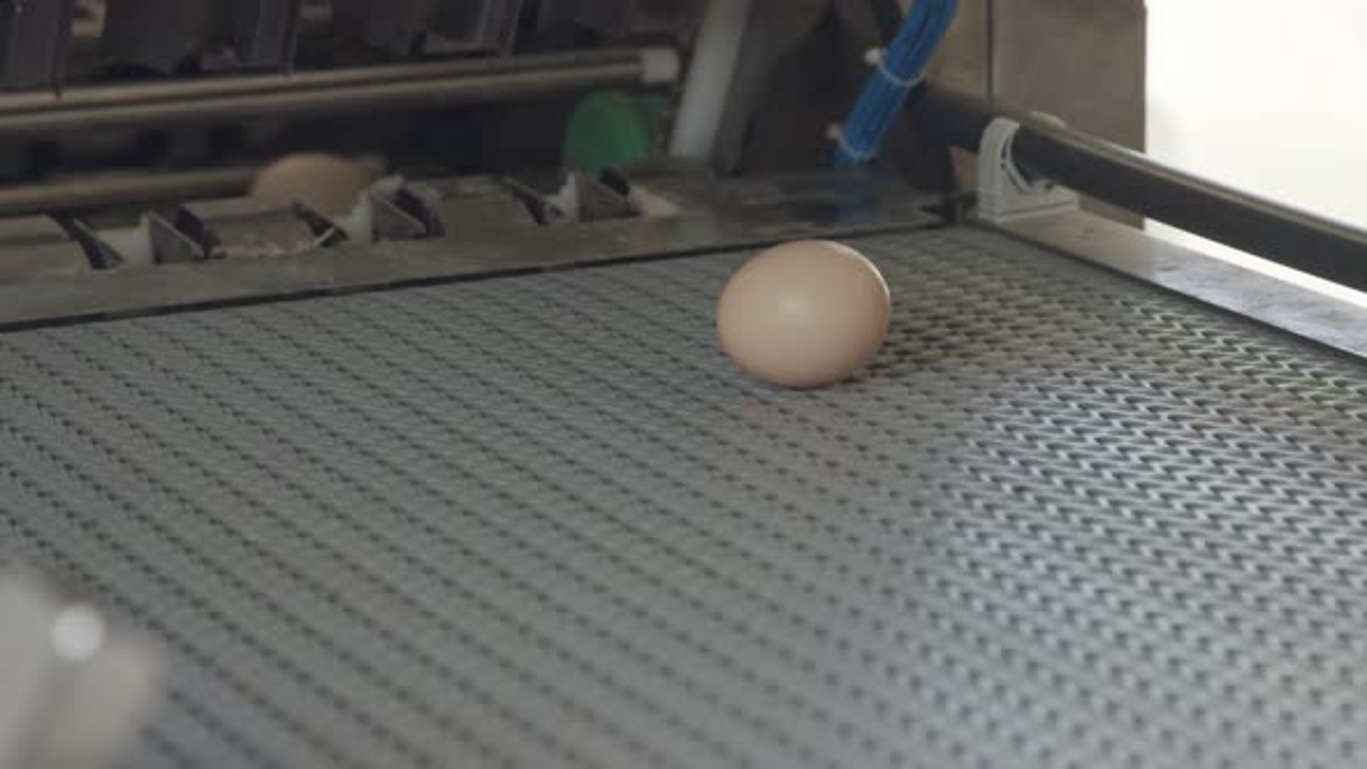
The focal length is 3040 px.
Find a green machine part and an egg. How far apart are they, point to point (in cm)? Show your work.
Green machine part: pixel (612, 130), depth: about 125.2 cm
Egg: pixel (805, 313), depth: about 93.8 cm
Gap in the image plane: about 10.6 cm
Depth gap = 125.2 - 93.8 = 31.4 cm
Total distance = sqrt(gap in the image plane^2 + depth gap^2) = sqrt(10.6^2 + 31.4^2) = 33.1 cm
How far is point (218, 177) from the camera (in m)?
1.233
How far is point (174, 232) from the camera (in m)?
1.072
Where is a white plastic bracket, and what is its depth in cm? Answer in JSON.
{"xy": [1013, 181], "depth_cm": 110.4}
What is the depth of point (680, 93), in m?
1.225
